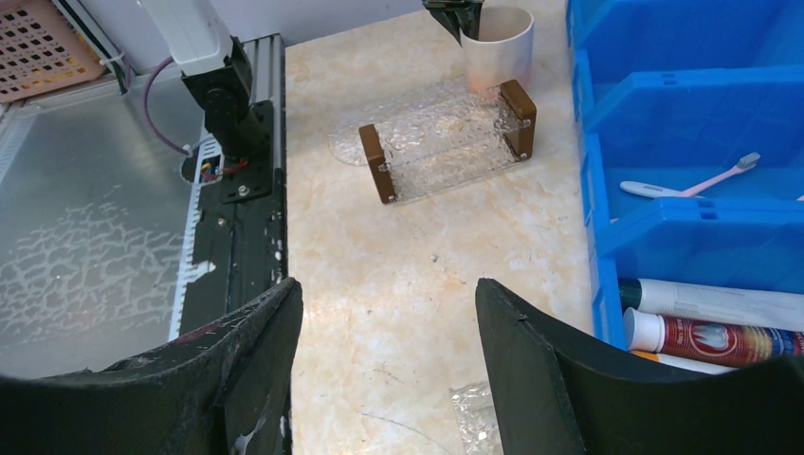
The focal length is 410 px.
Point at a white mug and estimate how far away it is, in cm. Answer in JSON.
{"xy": [498, 54], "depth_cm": 47.9}
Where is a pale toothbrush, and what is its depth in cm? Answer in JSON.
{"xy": [746, 165], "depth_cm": 41.4}
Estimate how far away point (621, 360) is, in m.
0.075
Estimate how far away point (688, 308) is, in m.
0.340
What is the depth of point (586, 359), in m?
0.076
